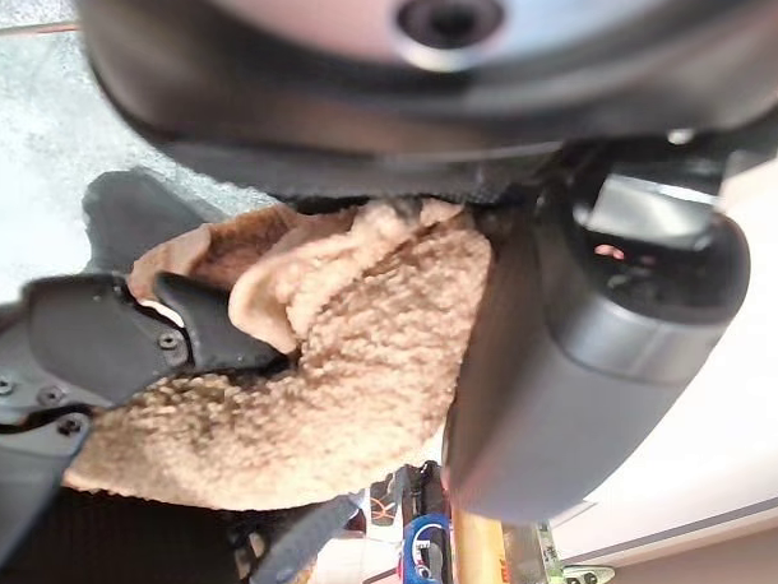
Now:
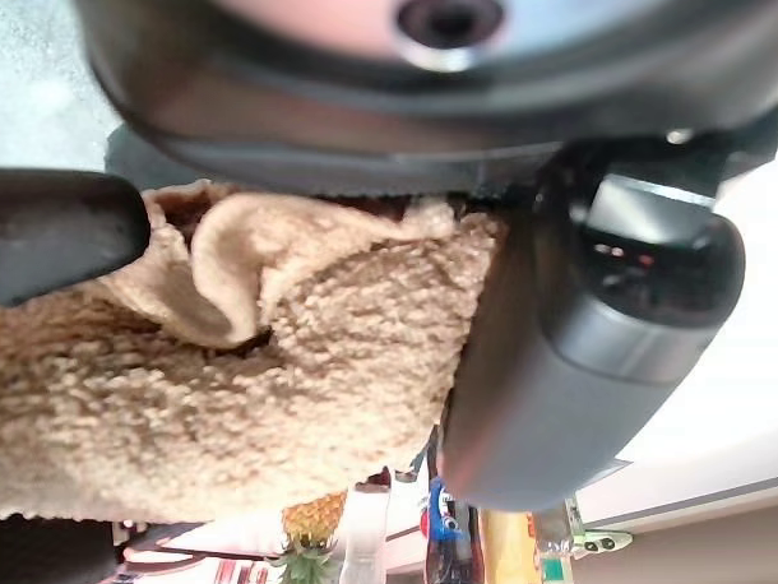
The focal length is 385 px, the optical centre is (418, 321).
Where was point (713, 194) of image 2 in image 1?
on the gripper
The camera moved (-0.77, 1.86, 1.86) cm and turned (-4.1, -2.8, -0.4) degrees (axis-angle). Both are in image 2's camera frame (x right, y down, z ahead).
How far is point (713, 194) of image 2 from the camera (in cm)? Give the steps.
In image 1: it moves with the camera, so can't triangulate
Estimated depth ≈ 5.2 cm
